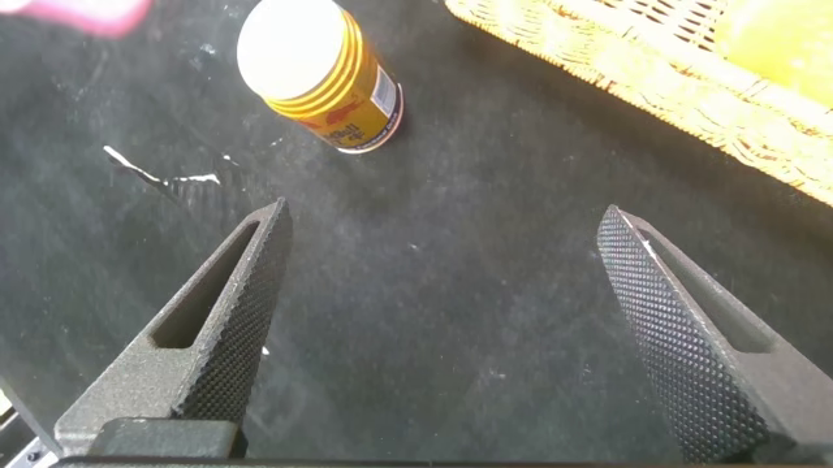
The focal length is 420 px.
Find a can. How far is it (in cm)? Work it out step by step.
Pixel: (319, 77)
Opposite edges: (280, 114), (361, 33)
Apparent size = √((361 − 280)² + (114 − 33)²) = 115 px
True size ≈ 5.9 cm
Distance = focal length × true size / apparent size = 420 × 5.9 / 115 = 21.5 cm
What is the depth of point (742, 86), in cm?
17.0
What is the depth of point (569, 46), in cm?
23.0
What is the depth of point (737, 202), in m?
0.223
